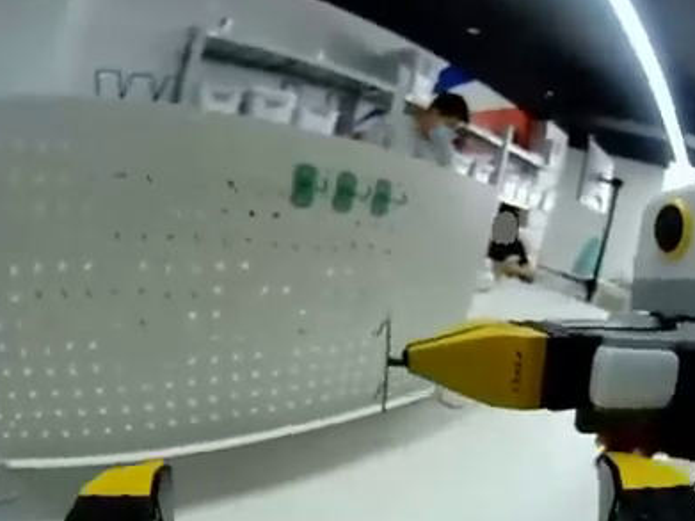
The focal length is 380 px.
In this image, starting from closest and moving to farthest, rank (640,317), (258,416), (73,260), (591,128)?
(640,317) < (73,260) < (258,416) < (591,128)

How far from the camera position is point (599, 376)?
9.7 centimetres

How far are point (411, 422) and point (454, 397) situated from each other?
0.127 metres

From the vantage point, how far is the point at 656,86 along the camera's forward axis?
7.159 ft

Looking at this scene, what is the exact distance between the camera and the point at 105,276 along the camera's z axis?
0.290 m

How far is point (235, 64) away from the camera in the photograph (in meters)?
2.433

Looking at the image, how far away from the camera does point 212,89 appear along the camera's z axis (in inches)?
76.30

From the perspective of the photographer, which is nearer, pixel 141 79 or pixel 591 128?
pixel 141 79

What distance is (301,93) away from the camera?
9.221 feet

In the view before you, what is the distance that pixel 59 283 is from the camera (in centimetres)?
26.4

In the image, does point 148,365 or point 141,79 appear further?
point 141,79

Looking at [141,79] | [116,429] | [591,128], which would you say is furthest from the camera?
[591,128]

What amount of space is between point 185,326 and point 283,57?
2357mm

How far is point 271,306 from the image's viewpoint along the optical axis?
399 mm

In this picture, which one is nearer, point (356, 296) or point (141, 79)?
point (356, 296)

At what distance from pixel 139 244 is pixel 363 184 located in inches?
9.64

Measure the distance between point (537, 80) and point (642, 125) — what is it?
5.392 feet

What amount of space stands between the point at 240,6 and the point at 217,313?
2.920 meters

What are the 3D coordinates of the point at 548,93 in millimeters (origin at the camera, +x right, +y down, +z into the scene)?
(2314, -2040, 3712)

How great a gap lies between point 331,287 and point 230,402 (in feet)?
0.593

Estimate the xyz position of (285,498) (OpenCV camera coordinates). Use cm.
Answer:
(-7.4, 25.8, 35.1)

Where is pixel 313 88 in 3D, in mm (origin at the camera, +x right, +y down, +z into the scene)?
(-296, -1405, 2854)

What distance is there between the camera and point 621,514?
5.6cm
